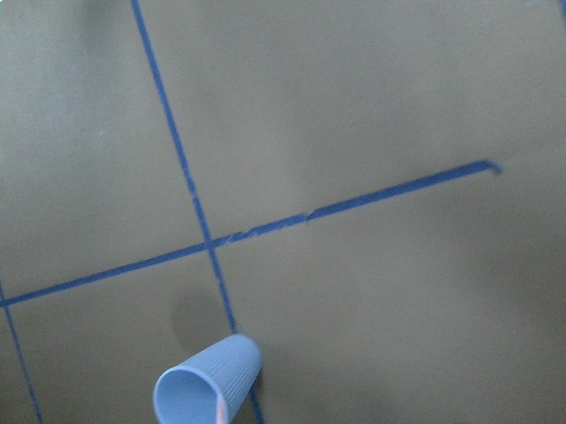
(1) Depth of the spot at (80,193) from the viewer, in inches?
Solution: approximately 21.7in
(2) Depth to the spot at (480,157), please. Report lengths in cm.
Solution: approximately 36.6cm
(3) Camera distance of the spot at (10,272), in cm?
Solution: approximately 62.8cm
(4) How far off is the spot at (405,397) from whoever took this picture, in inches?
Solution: approximately 16.5in
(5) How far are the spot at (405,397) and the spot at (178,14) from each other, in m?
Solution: approximately 0.483m
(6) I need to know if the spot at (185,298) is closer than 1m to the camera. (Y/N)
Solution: Y
